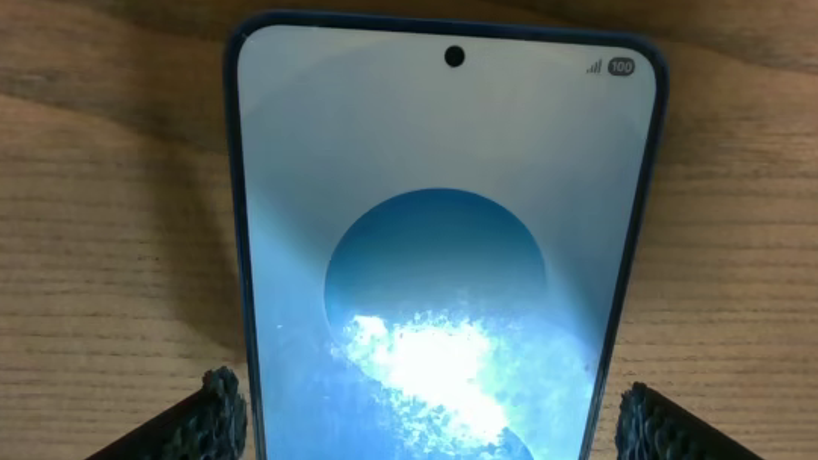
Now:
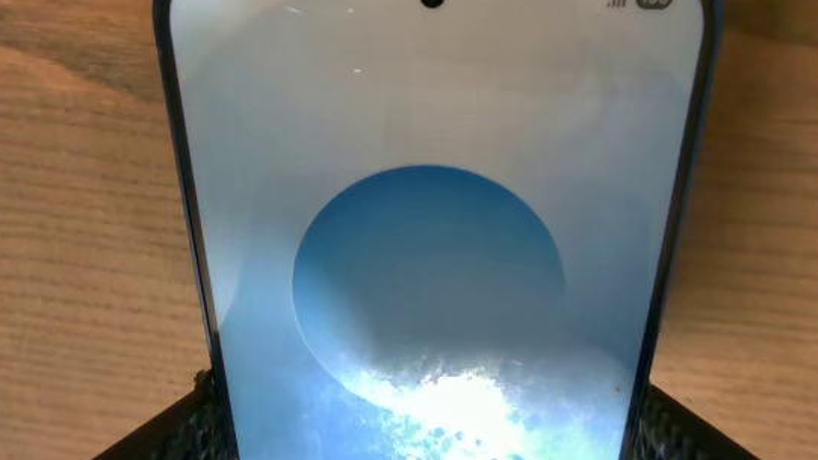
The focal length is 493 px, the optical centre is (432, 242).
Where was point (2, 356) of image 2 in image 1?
[37, 419]
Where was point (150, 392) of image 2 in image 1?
hidden
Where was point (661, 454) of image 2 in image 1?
on the gripper
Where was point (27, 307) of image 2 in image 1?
[68, 367]
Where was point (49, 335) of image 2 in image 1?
[90, 392]
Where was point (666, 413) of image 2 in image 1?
on the gripper
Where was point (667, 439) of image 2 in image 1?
on the gripper
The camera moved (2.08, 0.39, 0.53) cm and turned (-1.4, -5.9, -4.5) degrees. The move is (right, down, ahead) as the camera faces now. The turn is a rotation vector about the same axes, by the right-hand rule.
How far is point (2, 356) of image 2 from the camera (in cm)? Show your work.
Same point in image 1: (37, 419)
Lens distortion: small
Without the rotation = (37, 419) rotated by (1.4, 5.9, 4.5) degrees = (106, 366)
Parallax in x = 106 - 2 = 104 px
Pixels from centre = 106 - 432 = -326 px
Depth = (focal length * move right - pixels from centre * move ahead) / parallax = (493 * 2.08 - (-326) * 0.53) / 104 = (1025.44 - (-172.78)) / 104 = 1198.22 / 104 = 11.5 cm
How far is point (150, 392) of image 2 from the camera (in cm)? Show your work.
Same point in image 1: hidden, so can't triangulate
Depth ≈ 11.6 cm
